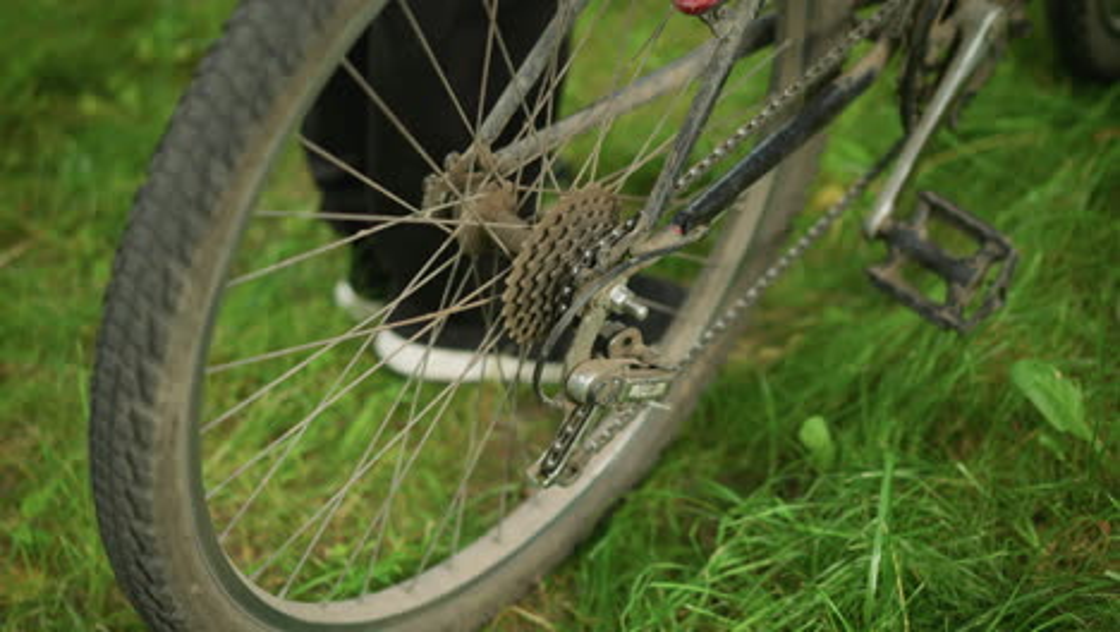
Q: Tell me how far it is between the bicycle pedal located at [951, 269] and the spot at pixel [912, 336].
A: 8.2 centimetres.
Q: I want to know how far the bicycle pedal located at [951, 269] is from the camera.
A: 111.1 centimetres.
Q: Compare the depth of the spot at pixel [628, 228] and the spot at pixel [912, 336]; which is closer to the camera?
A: The spot at pixel [628, 228].
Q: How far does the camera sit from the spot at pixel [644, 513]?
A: 113.2 centimetres.
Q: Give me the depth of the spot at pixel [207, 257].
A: 82.6 centimetres.
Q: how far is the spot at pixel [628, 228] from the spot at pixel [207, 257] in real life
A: 24.4 centimetres.
